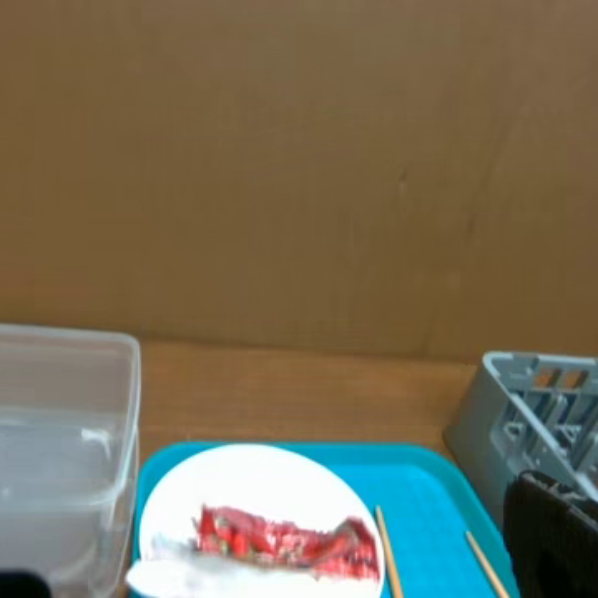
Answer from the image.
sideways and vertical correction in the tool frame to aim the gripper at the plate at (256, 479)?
right by 0.7 centimeters; down by 28.0 centimeters
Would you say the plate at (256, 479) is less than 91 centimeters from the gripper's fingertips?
yes
